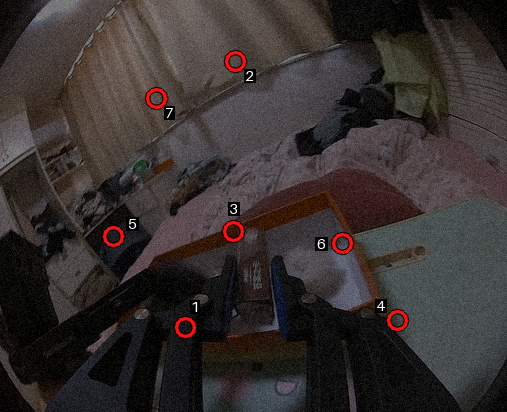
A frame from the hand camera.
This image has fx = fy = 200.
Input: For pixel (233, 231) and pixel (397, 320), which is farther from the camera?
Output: Pixel (233, 231).
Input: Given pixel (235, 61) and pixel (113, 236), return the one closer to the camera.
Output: Pixel (235, 61).
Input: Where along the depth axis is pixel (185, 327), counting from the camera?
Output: 2.1 in.
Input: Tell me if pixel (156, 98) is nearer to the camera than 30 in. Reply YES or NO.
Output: NO.
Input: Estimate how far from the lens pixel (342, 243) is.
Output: 7.2 in.
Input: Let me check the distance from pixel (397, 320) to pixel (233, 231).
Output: 7.3 in.
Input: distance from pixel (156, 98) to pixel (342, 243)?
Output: 63.9 in.
